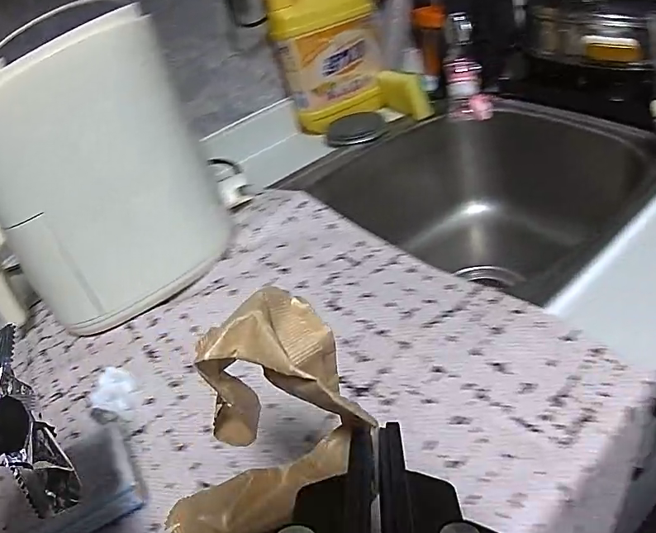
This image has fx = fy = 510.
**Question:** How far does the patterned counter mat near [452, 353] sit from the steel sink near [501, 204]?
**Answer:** Going straight from the steel sink near [501, 204] to the patterned counter mat near [452, 353] covers 16 inches.

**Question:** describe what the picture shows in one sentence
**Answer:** A black gripper holds a crumpled strip of brown paper over a kitchen counter covered with a speckled mat, near a sink and a cream appliance.

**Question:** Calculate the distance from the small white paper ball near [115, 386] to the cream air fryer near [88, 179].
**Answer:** In the real scene, the small white paper ball near [115, 386] and the cream air fryer near [88, 179] are separated by 6 inches, point to point.

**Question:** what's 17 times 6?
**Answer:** It's 102

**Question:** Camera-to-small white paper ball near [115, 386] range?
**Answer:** The depth of the small white paper ball near [115, 386] is 14 inches.

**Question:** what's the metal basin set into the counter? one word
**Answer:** Sink

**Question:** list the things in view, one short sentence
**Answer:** There's a cream appliance, a yellow jug, a sink, a speckled mat, crumpled brown paper, a white wad, a shiny wrapper and a black gripper.

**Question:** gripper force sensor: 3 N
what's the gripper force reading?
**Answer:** 3 N

